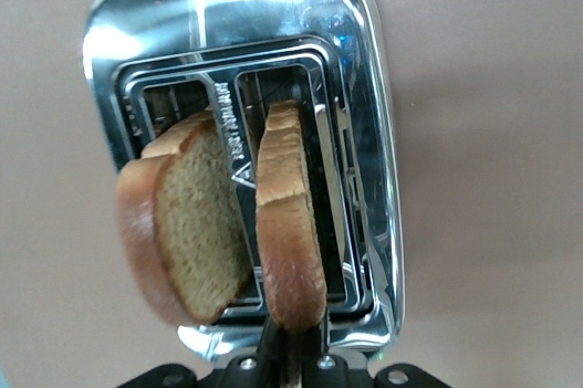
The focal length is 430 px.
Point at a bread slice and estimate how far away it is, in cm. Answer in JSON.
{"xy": [181, 233], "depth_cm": 21.2}
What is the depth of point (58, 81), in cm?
42.0
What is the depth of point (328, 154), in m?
0.218
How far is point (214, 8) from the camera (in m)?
0.197
